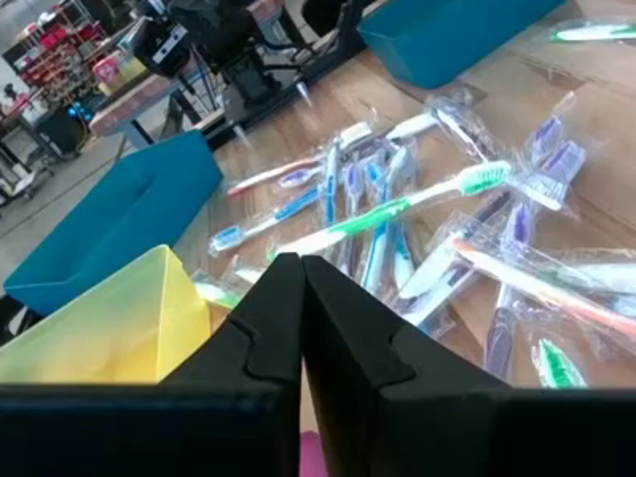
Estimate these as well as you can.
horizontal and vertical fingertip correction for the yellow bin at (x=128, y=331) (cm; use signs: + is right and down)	[-13.4, 22.5]
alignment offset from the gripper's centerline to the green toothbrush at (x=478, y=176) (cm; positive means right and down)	[13.3, 5.0]
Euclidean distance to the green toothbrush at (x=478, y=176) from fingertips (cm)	26.9
